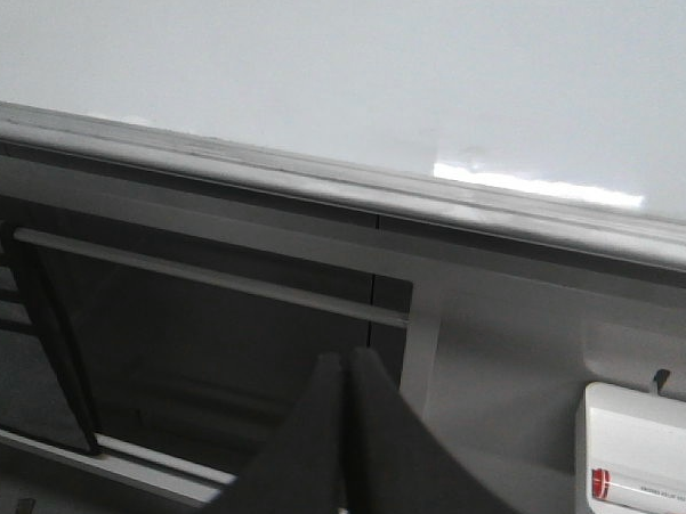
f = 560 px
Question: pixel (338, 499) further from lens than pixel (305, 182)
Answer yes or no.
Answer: No

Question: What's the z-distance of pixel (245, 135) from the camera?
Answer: Pixel (245, 135) lies at roughly 28.0 cm from the camera.

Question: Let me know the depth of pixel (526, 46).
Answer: Relative to the camera, pixel (526, 46) sits at a depth of 24.3 cm.

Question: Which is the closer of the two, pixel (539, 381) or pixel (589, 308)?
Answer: In this photo, of pixel (539, 381) and pixel (589, 308), the one closer to the camera is pixel (589, 308).

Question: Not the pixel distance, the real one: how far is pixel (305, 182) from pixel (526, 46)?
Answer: The straight-line distance between pixel (305, 182) and pixel (526, 46) is 11.7 cm.

